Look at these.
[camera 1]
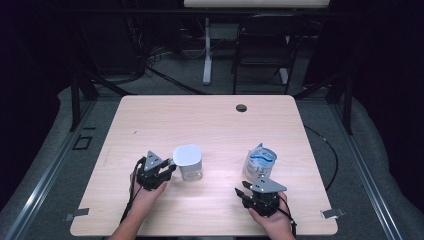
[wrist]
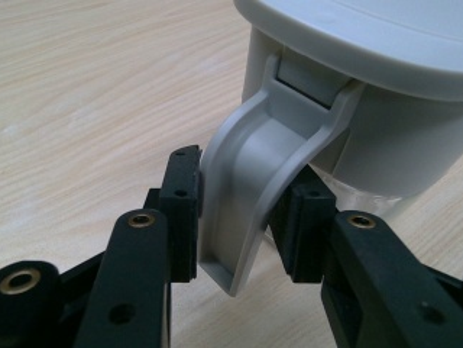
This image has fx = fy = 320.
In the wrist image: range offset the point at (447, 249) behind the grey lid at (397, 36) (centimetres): 10.9
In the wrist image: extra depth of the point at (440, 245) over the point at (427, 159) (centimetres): 9.1
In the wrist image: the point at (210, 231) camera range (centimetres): 9.5
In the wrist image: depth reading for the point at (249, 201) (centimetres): 8.0
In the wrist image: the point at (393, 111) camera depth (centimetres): 6.3
